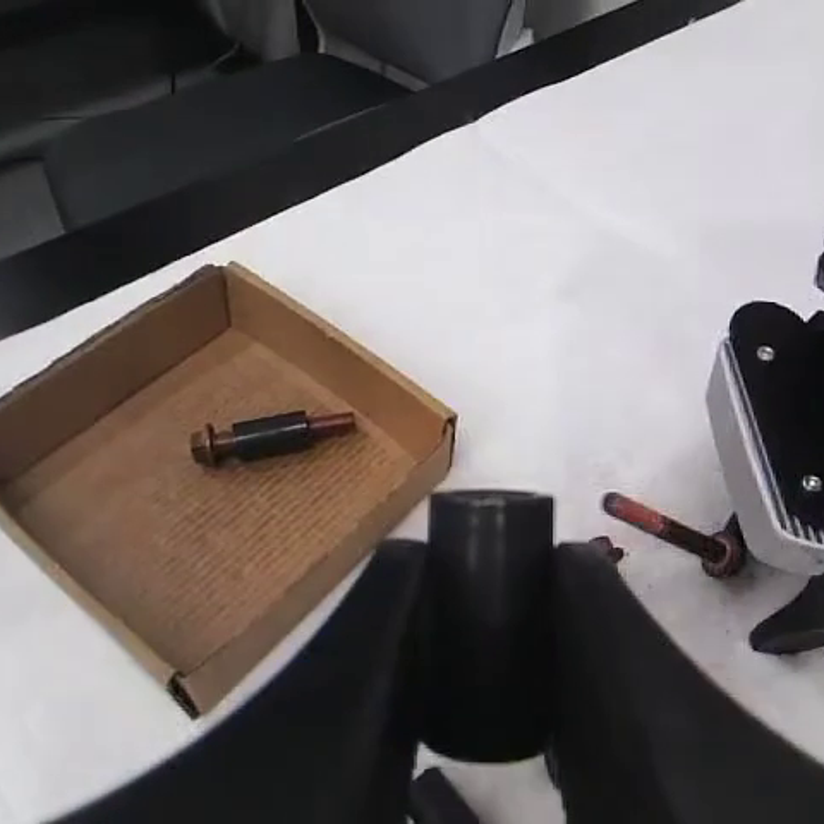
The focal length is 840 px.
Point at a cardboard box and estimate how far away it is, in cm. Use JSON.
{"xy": [419, 400], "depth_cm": 37.1}
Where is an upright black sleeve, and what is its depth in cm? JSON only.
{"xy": [488, 644], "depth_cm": 10.4}
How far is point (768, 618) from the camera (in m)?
0.330
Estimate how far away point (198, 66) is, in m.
1.882
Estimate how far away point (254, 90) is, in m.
1.123
